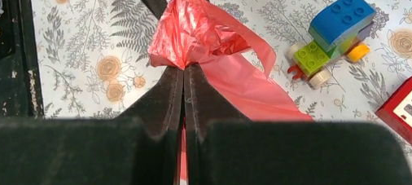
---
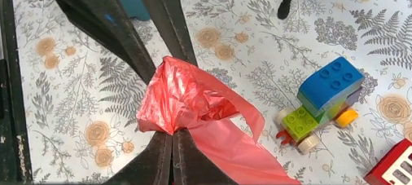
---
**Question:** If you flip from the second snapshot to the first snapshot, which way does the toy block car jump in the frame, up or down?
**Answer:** Up.

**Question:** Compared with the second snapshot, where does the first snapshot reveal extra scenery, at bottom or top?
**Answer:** Bottom.

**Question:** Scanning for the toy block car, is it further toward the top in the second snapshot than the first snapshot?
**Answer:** No.

